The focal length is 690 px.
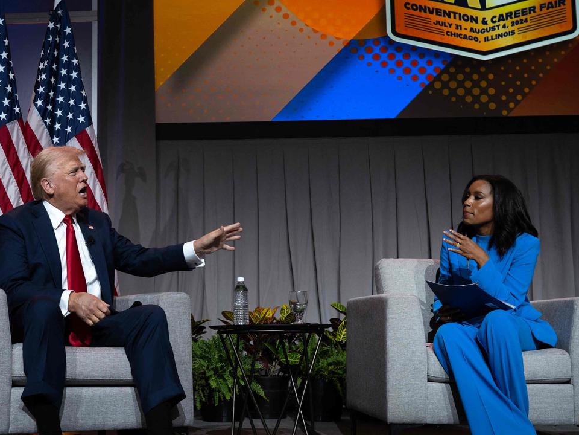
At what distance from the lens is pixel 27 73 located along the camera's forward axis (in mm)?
5298

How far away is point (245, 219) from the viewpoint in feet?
17.6

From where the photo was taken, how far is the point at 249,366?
155 inches

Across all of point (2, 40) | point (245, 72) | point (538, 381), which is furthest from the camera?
point (245, 72)

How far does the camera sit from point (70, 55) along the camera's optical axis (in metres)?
4.46

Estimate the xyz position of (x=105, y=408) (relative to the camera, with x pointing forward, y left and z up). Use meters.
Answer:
(2.36, 0.64, -0.66)

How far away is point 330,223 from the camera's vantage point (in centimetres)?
539

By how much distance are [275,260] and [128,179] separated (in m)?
1.28

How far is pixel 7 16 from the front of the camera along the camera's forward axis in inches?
210

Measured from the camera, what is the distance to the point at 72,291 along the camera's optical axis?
94.3 inches

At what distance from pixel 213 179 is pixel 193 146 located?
0.98 ft

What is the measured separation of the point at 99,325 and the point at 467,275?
5.06ft

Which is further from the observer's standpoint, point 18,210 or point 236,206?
point 236,206

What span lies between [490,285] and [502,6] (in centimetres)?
304

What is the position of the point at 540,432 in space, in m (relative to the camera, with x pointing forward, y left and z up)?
(3.45, -1.23, -1.06)

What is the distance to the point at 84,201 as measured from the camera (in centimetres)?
279

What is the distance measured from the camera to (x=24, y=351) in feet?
7.27

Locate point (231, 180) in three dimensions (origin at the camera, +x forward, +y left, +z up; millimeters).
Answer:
(5372, 451, 290)

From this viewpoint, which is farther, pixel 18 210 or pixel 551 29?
pixel 551 29

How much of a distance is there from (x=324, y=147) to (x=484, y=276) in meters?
2.78

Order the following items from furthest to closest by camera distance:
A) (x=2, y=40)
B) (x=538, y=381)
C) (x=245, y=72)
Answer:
1. (x=245, y=72)
2. (x=2, y=40)
3. (x=538, y=381)

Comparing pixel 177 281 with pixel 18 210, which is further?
pixel 177 281

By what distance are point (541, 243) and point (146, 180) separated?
3040 mm
